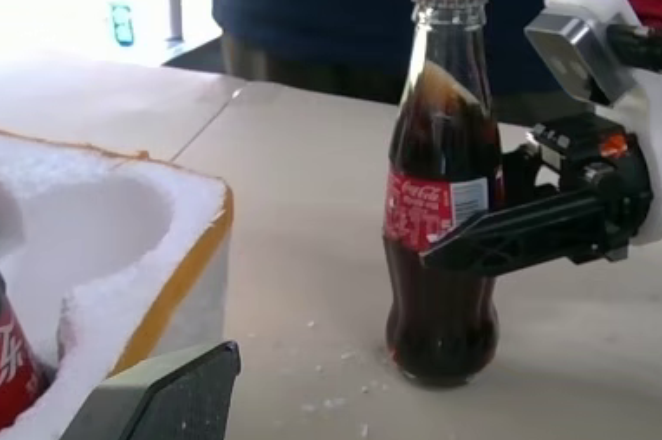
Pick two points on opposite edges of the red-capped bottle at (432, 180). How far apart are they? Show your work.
Actual span ≈ 4.8 cm
Endpoints: (389, 179), (501, 183)
Apparent span = √((501 − 389)² + (183 − 179)²) = 112 px
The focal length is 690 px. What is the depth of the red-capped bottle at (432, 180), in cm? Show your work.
Distance = focal length × actual span / apparent span = 690 × 4.8 / 112 = 29.6 cm
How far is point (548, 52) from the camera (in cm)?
30.2
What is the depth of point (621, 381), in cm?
36.0
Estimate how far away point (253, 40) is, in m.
0.709
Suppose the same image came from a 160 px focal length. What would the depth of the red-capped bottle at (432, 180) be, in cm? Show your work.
Distance = focal length × actual span / apparent span = 160 × 4.8 / 112 = 6.9 cm
